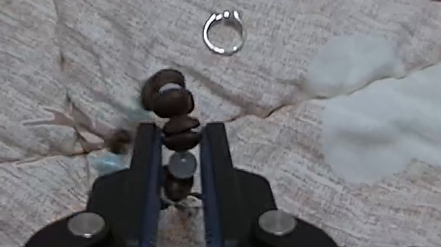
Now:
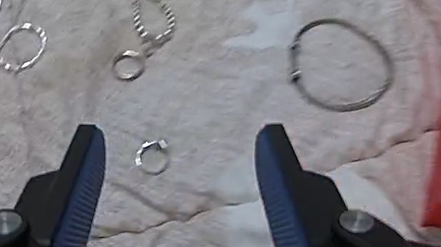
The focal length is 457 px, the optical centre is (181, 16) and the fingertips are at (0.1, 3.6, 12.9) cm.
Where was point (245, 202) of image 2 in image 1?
[337, 95]
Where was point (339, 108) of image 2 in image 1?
out of view
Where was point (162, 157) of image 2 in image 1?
[236, 34]
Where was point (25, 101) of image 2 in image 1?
out of view
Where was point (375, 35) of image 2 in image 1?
out of view
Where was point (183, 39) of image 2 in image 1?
out of view
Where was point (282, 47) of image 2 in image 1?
out of view
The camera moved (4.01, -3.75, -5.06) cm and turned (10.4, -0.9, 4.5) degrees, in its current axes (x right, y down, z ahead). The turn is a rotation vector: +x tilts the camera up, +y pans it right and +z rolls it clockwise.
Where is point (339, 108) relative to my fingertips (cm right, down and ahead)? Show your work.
In image 1: out of view, so can't triangulate
Estimated depth ≈ 25.5 cm
Right of the camera ≈ 9.4 cm
Down from the camera ≈ 5.5 cm
Offset = (right, down, depth) - fingertips = (9.4, 5.5, 25.5) - (0.1, 3.6, 12.9) = (9.3, 1.9, 12.6) cm
Would the fingertips close on that exact spot? no
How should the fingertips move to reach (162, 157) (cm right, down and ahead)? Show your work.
In image 1: (236, 34)
Lens distortion: small
Corrected for the turn = (236, 34) rotated by (-10.4, 0.9, -4.5) degrees = (249, 114)
Shift in x = 249 - 162 = 87 px
Pixels from centre = 249 - 181 = 68 px
Depth = (focal length * move right - pixels from centre * move ahead) / shift = (457 * 4.01 - 68 * (-5.06)) / 87 = (1832.57 - (-344.08)) / 87 = 2176.65 / 87 = 25.0 cm
Right of the camera ≈ -1.0 cm
Down from the camera ≈ 8.0 cm
Offset = (right, down, depth) - fingertips = (-1.0, 8.0, 25.0) - (0.1, 3.6, 12.9) = (-1.1, 4.4, 12.1) cm
Would the fingertips close on that exact spot? no
